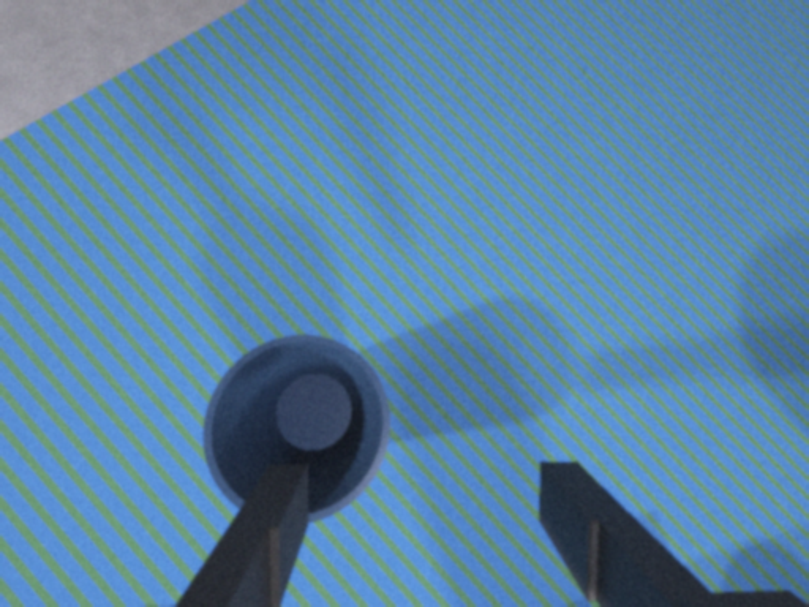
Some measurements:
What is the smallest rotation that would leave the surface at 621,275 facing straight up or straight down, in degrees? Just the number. 0
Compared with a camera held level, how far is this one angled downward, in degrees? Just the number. 76
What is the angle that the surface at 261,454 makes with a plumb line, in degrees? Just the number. 12
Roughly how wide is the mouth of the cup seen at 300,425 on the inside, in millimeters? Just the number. 63
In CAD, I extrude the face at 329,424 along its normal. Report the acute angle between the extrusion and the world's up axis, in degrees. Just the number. 0
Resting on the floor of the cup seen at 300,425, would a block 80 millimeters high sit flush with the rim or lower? No
